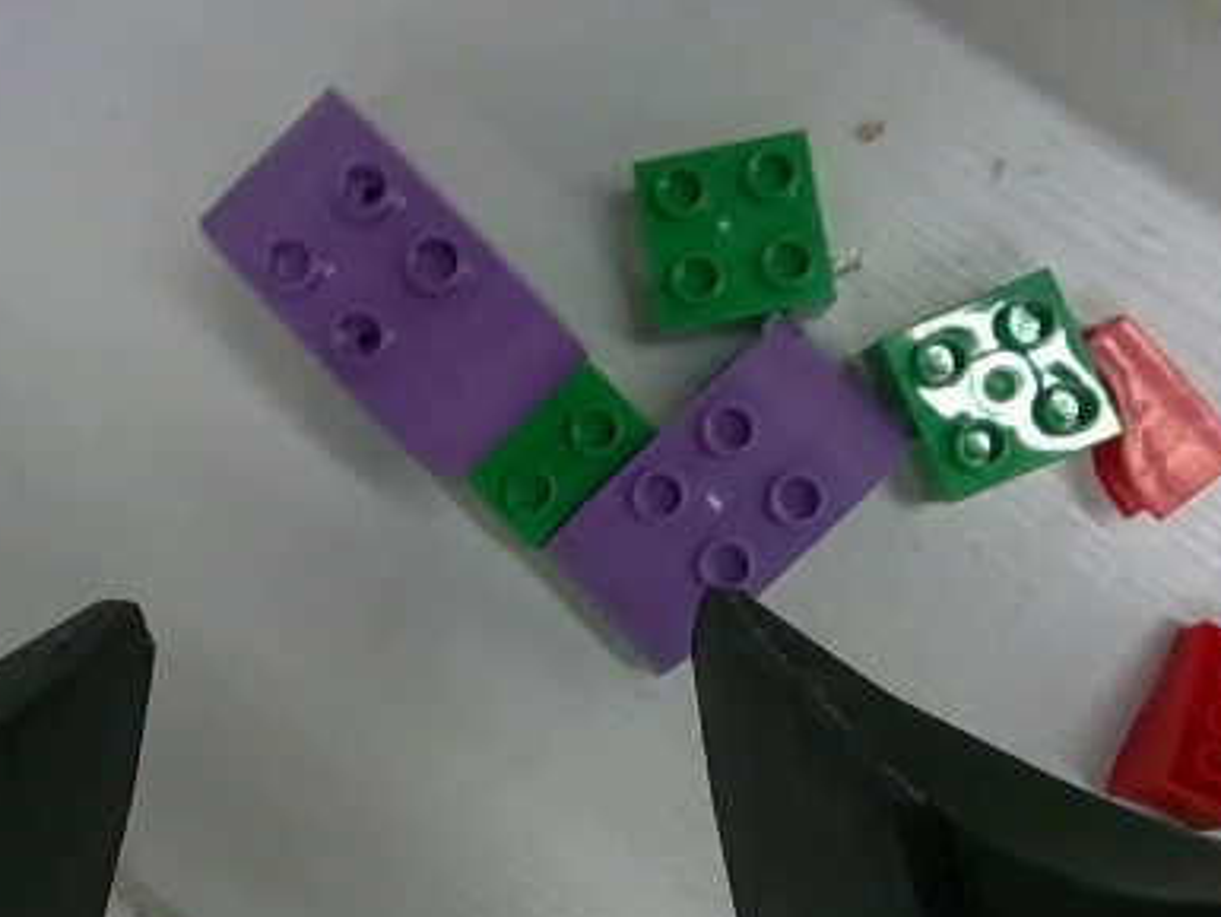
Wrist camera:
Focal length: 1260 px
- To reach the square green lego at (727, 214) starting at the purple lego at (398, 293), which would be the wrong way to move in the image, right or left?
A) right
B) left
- B
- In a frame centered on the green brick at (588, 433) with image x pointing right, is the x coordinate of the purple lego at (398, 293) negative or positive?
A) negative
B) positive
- A
